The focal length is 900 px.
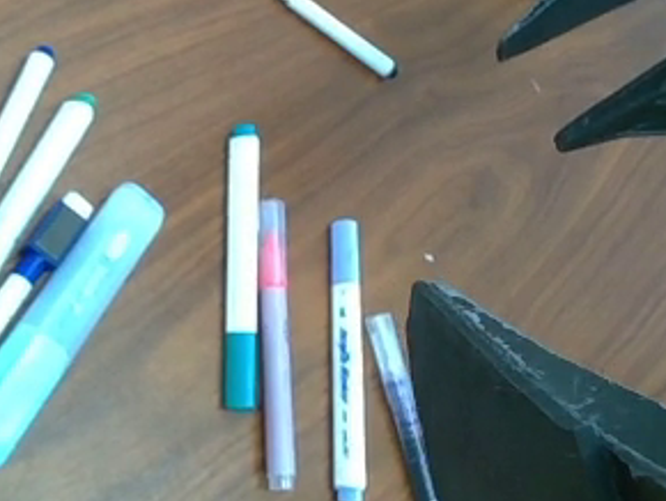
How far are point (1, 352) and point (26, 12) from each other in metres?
0.140

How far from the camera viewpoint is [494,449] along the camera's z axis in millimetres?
109

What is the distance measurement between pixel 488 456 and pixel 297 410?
0.920 ft

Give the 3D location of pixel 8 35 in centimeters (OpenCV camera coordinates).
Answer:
(-12.9, -8.5, 33.7)

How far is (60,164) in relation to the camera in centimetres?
33.2

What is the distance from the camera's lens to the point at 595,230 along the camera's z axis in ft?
1.850

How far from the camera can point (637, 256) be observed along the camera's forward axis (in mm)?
587

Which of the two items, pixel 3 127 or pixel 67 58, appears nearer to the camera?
pixel 3 127

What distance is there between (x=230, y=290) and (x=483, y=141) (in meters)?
0.206

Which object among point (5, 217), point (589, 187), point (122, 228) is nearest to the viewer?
point (5, 217)

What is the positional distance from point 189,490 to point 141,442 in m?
0.027

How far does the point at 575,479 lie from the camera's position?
0.087 m

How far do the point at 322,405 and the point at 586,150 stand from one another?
0.909 feet

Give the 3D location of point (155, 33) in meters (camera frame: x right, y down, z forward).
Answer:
(-0.079, -0.096, 0.384)

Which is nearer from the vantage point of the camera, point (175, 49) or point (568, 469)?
point (568, 469)

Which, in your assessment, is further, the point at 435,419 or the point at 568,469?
the point at 435,419

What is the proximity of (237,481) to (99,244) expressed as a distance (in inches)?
4.27

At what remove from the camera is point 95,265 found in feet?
1.063

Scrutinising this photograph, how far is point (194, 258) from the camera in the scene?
0.371 m

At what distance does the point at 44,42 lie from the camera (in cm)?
34.7

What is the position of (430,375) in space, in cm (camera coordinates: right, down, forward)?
(1.4, 1.8, 13.8)

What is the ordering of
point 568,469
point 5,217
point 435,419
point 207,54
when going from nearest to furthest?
1. point 568,469
2. point 435,419
3. point 5,217
4. point 207,54

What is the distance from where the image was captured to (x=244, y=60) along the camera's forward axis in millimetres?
415
